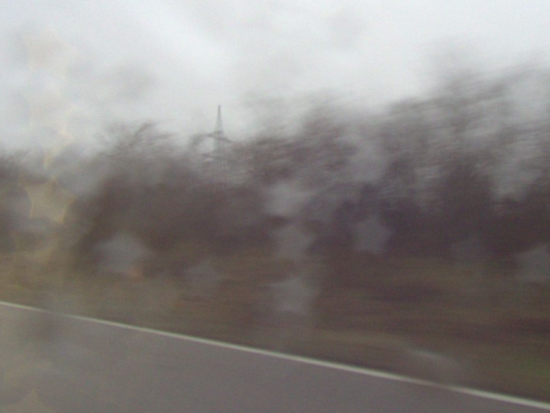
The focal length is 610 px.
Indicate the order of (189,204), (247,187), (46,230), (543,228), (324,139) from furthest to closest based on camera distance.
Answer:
1. (46,230)
2. (189,204)
3. (247,187)
4. (324,139)
5. (543,228)

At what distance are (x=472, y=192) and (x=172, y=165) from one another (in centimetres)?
894

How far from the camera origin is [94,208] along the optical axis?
799 inches

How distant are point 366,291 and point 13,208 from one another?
19687 mm

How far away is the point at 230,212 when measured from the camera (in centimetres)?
1535

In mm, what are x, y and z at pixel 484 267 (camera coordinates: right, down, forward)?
(3386, 958, 9628)

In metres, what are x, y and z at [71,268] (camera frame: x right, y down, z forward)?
(-6.02, 1.81, 18.91)

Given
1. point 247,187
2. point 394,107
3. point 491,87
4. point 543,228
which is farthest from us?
point 247,187

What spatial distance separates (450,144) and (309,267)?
3.80 m

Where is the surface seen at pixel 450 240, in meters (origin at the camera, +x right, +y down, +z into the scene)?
(3.22, 0.61, 10.95)

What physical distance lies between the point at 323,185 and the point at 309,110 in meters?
2.16

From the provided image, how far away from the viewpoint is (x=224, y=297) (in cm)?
1272

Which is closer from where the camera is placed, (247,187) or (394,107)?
(394,107)

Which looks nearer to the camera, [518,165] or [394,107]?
[518,165]

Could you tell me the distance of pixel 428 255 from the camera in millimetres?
10696

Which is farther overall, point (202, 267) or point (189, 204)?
point (189, 204)

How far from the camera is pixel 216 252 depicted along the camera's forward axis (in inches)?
599

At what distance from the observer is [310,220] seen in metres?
13.7

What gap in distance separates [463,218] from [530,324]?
2.91 m

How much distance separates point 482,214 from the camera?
10.3 metres

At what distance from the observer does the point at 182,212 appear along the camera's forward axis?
16.9 metres

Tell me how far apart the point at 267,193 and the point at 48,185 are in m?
12.2

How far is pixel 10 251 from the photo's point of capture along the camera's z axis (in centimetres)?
2400
